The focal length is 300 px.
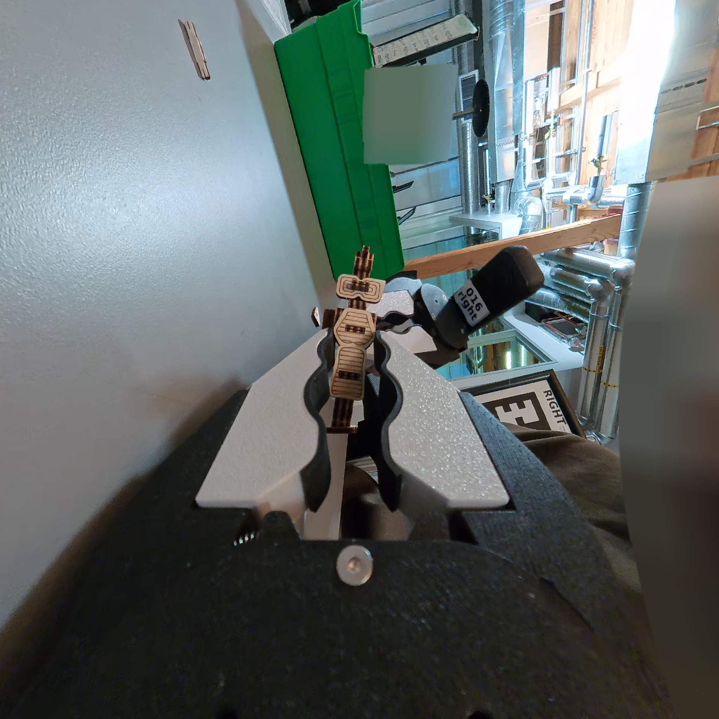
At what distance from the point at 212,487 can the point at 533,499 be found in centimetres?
6.9

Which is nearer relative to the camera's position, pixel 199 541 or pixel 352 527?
pixel 199 541

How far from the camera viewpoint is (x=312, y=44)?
32.6cm

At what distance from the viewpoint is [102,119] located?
0.289 ft

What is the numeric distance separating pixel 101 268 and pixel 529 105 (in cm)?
513.6

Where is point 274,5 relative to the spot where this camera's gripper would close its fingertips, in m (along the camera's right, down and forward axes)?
(-0.105, -0.423, 0.220)

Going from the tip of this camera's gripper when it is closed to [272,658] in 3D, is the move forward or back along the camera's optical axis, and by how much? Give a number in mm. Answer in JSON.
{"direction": "back", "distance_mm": 112}

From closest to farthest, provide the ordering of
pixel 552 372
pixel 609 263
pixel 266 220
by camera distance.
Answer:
pixel 266 220
pixel 552 372
pixel 609 263

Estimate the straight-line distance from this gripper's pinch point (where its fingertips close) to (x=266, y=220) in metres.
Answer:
0.117

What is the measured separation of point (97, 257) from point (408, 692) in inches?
4.28

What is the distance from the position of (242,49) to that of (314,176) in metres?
0.159

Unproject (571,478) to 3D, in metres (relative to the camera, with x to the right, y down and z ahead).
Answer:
(0.230, 0.130, 0.328)

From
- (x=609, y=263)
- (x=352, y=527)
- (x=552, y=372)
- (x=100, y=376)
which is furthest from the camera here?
(x=609, y=263)

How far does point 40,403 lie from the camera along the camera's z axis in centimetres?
6.0

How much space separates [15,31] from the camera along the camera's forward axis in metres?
0.069

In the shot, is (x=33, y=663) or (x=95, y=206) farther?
(x=95, y=206)

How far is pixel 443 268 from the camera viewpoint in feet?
9.263

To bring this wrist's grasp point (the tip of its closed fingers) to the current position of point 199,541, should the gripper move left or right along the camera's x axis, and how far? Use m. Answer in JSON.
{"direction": "left", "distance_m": 0.030}

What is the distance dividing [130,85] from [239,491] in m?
0.136

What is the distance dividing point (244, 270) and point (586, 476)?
1.271 feet

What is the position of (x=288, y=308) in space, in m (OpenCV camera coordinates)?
(-0.052, -0.037, 0.218)

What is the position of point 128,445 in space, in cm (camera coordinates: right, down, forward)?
(-5.9, 2.2, 7.7)

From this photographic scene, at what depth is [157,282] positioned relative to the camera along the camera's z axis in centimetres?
9.7

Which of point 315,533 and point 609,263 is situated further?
point 609,263

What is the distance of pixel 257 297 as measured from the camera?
0.170 metres

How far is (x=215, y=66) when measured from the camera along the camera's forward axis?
0.569 feet

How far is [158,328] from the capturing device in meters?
0.094
